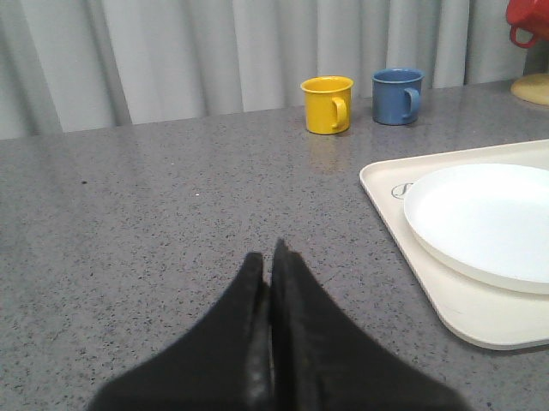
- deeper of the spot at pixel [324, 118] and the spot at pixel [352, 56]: The spot at pixel [352, 56].
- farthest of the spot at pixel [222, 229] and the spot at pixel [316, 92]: The spot at pixel [316, 92].
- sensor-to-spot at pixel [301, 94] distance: 758 millimetres.
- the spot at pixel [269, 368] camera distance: 79 millimetres.
